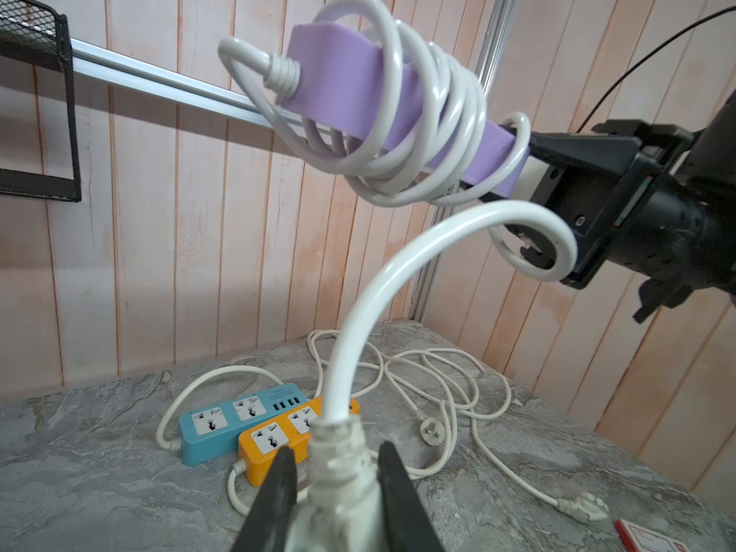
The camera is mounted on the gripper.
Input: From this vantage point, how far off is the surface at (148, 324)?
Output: 45.4 cm, roughly.
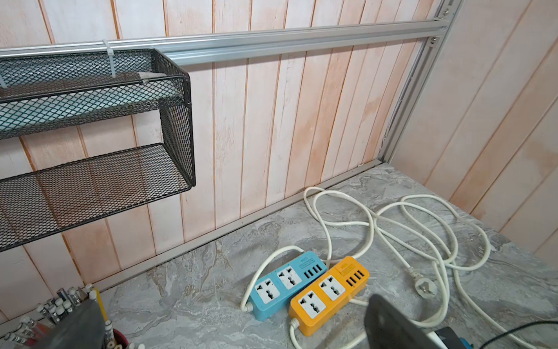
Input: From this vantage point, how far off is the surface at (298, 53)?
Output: 51.6 cm, roughly.
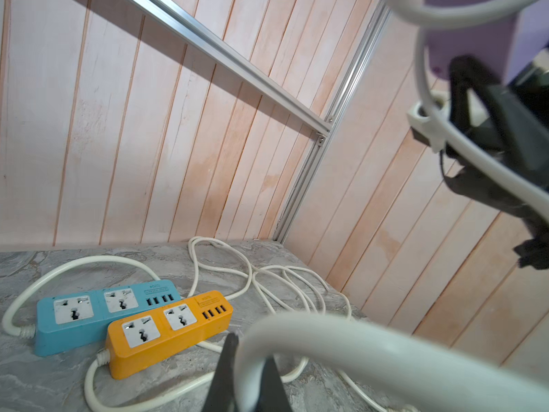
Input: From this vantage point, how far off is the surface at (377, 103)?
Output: 69.4 cm, roughly.
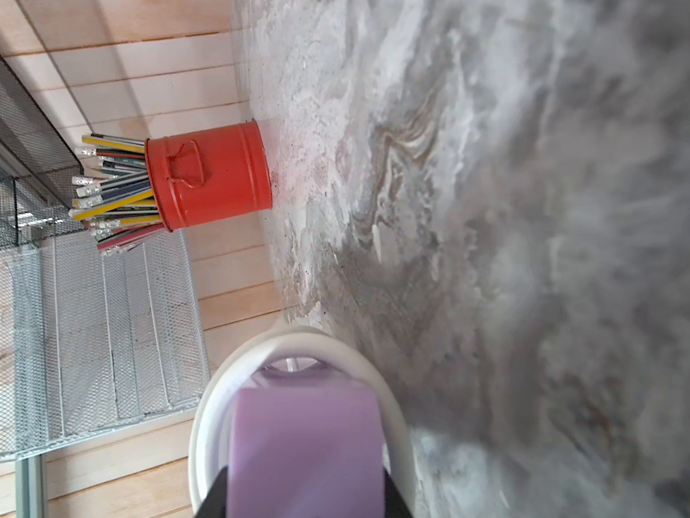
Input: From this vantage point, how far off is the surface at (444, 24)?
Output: 7.6 cm, roughly.
